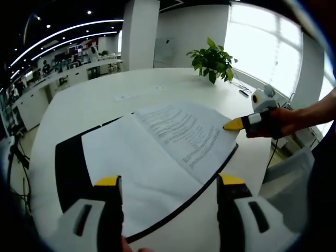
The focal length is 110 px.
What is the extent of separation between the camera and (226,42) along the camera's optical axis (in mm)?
1654

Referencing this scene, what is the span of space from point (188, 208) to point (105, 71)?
4961 mm

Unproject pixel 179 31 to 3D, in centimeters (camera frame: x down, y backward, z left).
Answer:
(-259.5, -218.5, -27.0)

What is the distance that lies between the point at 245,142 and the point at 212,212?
10.25 inches

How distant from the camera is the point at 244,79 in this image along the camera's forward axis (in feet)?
5.762

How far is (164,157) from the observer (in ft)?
0.786

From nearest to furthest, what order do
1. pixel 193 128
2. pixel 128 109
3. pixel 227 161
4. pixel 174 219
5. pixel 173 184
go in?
pixel 174 219
pixel 173 184
pixel 227 161
pixel 193 128
pixel 128 109

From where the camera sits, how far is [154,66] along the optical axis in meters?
3.361

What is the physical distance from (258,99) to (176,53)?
3.082 meters

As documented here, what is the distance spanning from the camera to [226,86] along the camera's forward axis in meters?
0.873

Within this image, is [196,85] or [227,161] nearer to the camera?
[227,161]

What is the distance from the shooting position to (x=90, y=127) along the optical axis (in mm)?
293

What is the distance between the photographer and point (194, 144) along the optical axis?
0.902ft

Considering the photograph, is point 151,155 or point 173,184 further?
point 151,155

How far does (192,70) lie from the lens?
1272mm

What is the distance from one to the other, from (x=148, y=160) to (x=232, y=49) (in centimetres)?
262.8

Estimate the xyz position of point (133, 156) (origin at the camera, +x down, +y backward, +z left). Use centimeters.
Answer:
(6.8, -23.4, 7.9)
